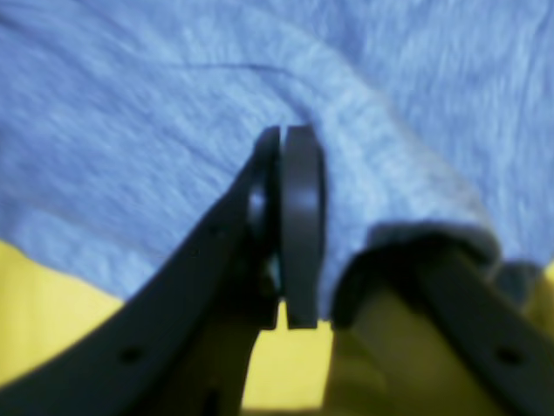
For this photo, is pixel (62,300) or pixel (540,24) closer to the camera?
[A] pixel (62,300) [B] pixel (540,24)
[B] pixel (540,24)
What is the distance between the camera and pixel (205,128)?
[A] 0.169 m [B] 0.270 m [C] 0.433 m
[A] 0.169 m
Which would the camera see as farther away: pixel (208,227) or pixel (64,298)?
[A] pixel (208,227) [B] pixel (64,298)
[B] pixel (64,298)
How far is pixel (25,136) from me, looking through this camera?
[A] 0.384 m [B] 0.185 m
[B] 0.185 m
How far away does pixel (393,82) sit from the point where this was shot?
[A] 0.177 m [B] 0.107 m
[A] 0.177 m
